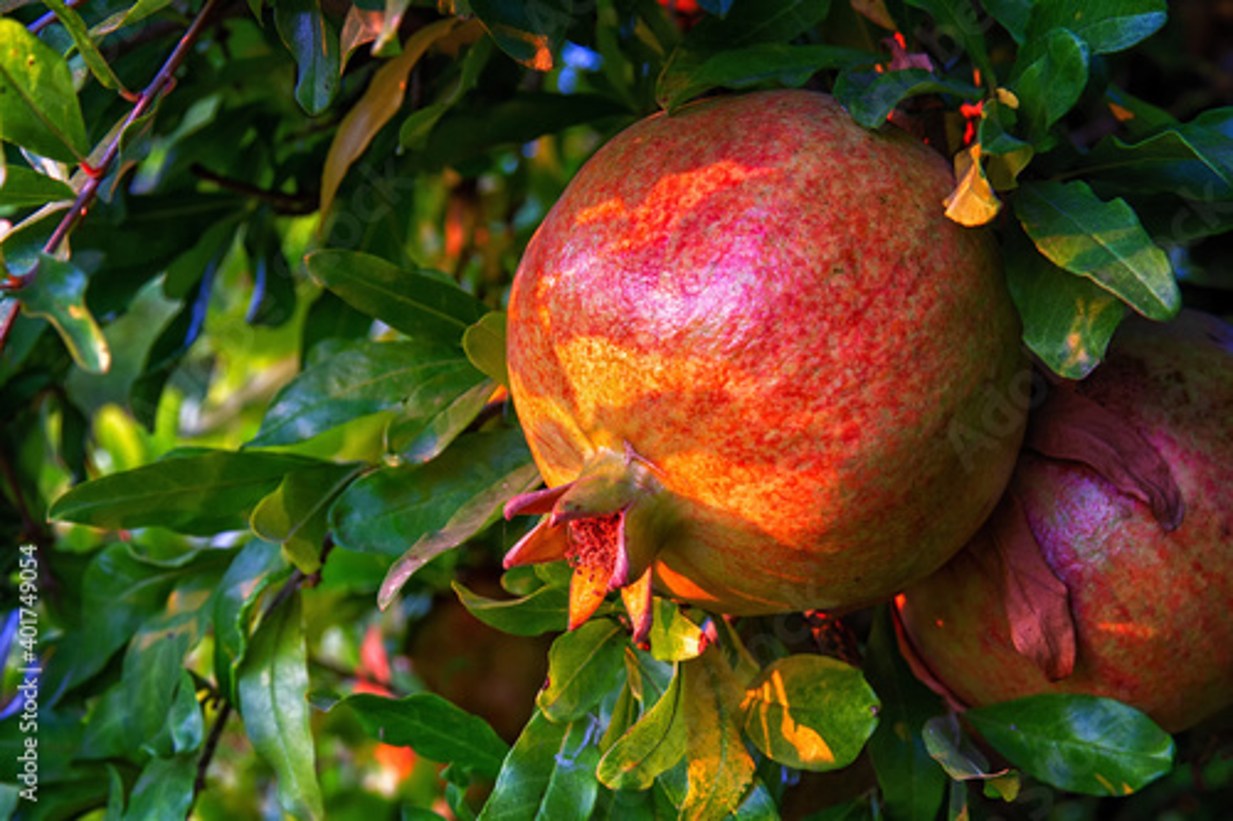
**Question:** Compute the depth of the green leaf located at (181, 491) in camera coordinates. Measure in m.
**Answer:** 0.39 m.

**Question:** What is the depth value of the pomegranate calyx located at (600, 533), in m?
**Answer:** 0.32 m.

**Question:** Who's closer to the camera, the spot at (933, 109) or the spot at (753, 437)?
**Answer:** The spot at (753, 437).

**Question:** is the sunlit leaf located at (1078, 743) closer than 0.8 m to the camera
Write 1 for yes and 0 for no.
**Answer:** 1

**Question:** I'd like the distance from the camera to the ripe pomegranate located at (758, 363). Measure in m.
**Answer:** 0.30 m.

